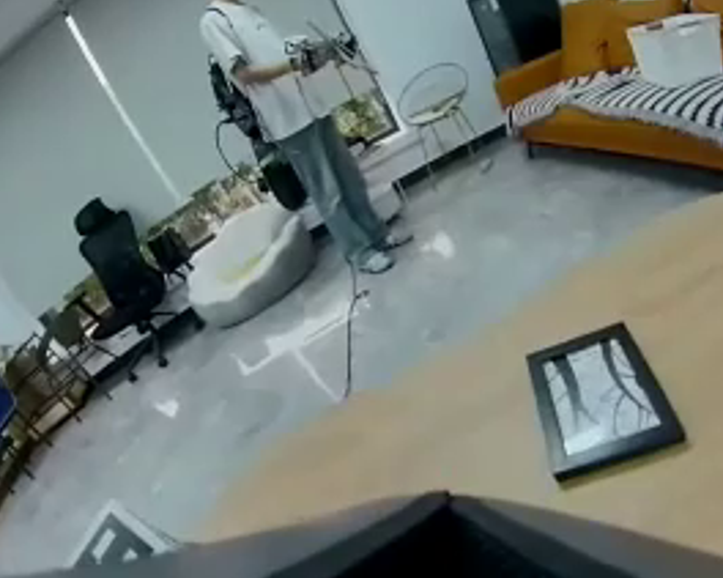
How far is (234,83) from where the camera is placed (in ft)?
5.491

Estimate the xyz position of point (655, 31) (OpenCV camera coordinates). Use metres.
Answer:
(0.969, -0.919, 1.059)

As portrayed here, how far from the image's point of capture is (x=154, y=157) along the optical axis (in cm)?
293.5

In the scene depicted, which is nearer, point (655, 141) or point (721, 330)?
point (721, 330)

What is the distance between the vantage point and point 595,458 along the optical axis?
278 millimetres

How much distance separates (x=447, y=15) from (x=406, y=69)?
497mm

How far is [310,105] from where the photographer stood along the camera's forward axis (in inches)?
69.28

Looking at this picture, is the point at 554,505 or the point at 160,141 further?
the point at 160,141

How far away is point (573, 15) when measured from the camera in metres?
1.833

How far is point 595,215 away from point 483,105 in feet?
5.980

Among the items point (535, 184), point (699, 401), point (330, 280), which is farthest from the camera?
point (330, 280)

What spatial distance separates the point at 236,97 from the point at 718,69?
6.251 ft

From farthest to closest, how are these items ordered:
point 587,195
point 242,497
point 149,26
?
point 149,26 → point 587,195 → point 242,497

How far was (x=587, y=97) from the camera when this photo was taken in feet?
4.921

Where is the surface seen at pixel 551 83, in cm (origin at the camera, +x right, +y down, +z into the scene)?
(104.2, -119.9, 205.2)

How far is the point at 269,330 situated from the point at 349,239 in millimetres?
627

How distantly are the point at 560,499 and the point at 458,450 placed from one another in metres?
0.116

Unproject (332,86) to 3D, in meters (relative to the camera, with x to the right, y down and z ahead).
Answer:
(-0.265, -1.576, 3.101)

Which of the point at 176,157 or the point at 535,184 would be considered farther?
the point at 176,157

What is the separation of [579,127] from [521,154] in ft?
2.937

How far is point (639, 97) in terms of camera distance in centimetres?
119.2

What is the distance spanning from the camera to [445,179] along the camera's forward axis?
2791 mm

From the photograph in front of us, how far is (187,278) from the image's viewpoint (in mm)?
2751
